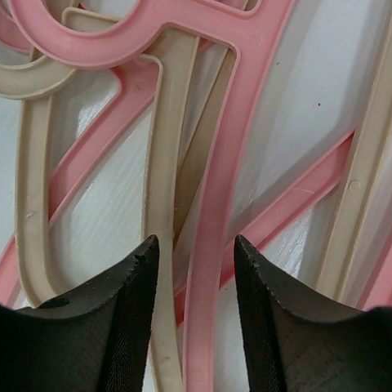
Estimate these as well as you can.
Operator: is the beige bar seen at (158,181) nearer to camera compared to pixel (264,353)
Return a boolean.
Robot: False
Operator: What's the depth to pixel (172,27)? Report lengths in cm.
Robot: Somewhere near 15 centimeters.
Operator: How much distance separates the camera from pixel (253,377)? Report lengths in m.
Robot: 0.09 meters, roughly.
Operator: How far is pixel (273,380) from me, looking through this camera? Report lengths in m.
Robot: 0.07 meters from the camera.
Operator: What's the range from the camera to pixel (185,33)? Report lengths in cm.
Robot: Estimated at 15 centimeters.
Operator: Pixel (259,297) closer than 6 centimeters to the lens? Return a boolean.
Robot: False
